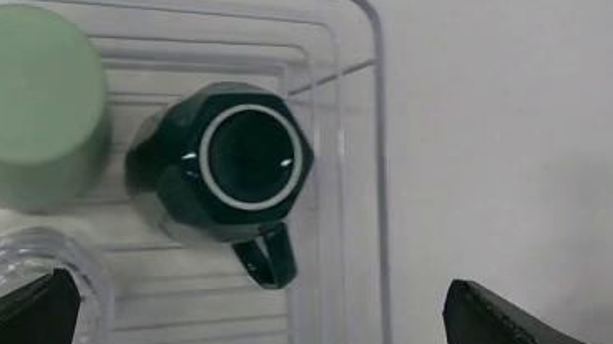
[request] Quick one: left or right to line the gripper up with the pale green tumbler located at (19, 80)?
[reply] left
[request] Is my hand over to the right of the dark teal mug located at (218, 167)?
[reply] yes
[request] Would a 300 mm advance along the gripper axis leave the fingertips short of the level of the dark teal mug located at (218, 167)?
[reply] no
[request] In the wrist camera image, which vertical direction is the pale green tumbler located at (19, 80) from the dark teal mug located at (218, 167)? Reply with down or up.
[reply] up
